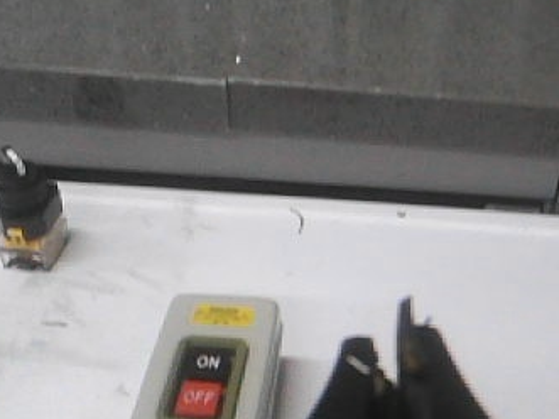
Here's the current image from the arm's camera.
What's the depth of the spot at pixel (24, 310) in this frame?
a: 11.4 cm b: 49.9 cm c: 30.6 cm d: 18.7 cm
b: 49.9 cm
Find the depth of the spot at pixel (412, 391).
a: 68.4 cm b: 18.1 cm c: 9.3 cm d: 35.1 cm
c: 9.3 cm
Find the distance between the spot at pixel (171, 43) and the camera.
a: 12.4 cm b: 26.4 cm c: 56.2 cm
c: 56.2 cm
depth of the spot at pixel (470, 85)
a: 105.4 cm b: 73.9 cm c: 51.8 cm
c: 51.8 cm
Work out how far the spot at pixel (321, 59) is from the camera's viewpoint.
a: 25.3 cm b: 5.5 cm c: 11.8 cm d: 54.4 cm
d: 54.4 cm
